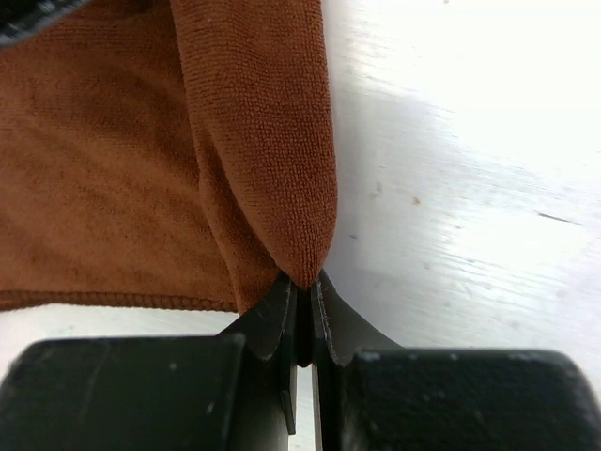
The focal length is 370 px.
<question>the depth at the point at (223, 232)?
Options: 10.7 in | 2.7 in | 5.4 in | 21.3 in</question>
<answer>5.4 in</answer>
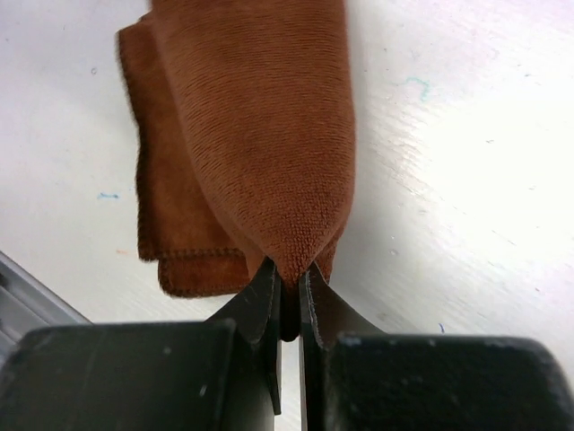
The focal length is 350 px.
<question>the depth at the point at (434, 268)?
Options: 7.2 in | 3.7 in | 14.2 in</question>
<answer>7.2 in</answer>
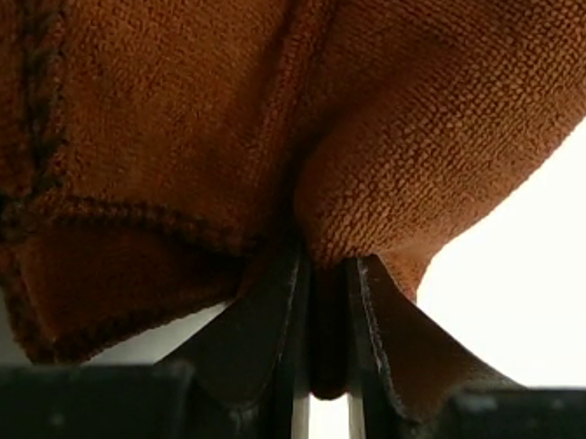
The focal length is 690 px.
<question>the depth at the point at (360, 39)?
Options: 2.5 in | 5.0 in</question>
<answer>5.0 in</answer>
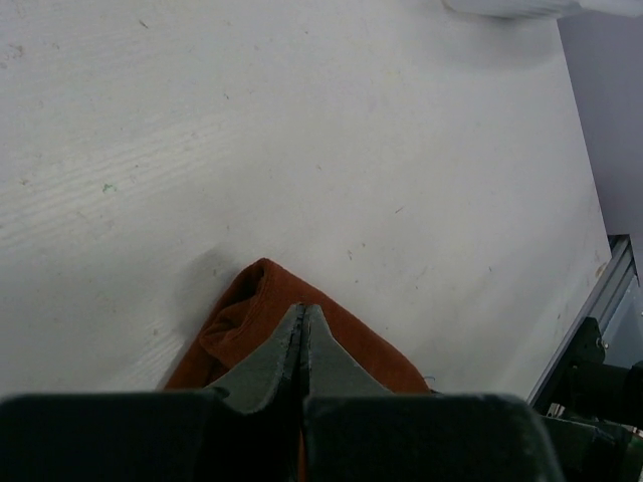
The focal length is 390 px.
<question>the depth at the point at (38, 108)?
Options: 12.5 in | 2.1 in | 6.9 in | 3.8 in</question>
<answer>6.9 in</answer>
